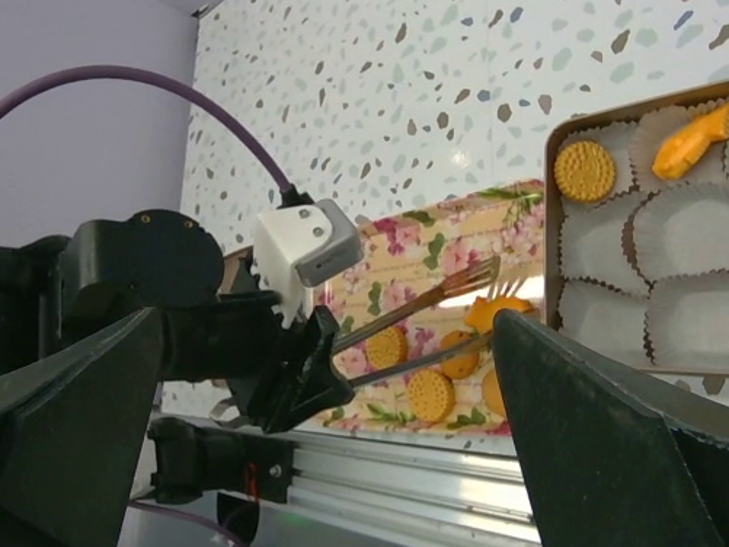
Q: If the camera moved only as far as the orange cookie at column 386, row 348 is away, would it still fall short of the white paper cup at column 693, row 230?
A. yes B. no
A: B
Q: From the camera's view, which side of the orange cookie at column 386, row 348, right or left, is nearer to the gripper?
A. right B. left
A: B
Q: If someone looks at a mirrored copy of this photo, which side, left or right, should they search for the white paper cup?
A. left B. right
A: A
Q: Between the orange cookie at column 386, row 348 and the white paper cup, which has the smaller pixel column number, counting from the image's left edge: the orange cookie at column 386, row 348 or the white paper cup?
A. the white paper cup B. the orange cookie
A: B
Q: If a second camera were placed far out along the first camera's view direction, facing back at it, which object would it see as more distant, the white paper cup or the orange cookie at column 386, row 348?
A. the orange cookie B. the white paper cup
A: B
Q: Which direction, left or right, would you tug the golden-brown round cookie at column 584, row 169 to get it nearer the middle of the image?
A. left B. right
A: A
